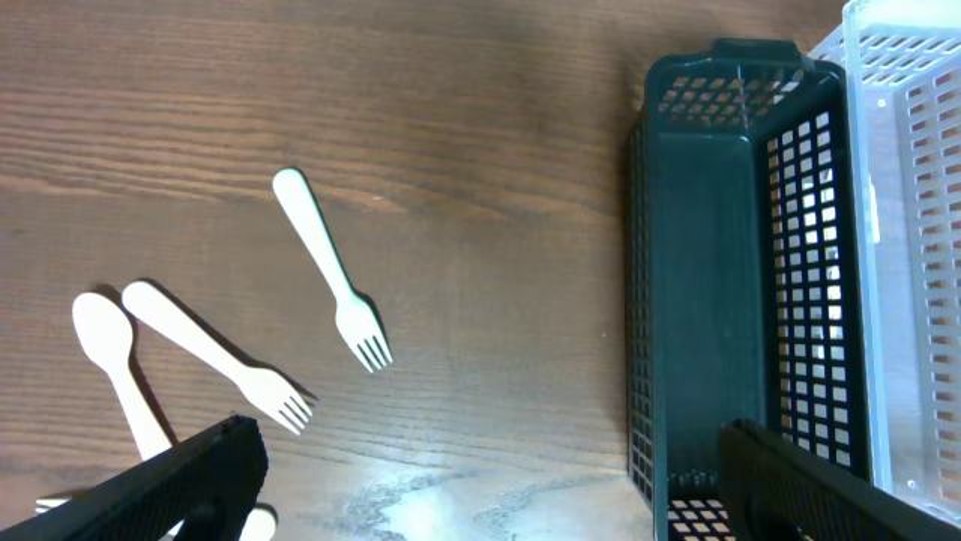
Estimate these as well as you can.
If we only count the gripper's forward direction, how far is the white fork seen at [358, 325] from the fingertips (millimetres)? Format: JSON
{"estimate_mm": 221}
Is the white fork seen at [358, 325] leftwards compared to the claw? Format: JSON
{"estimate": true}
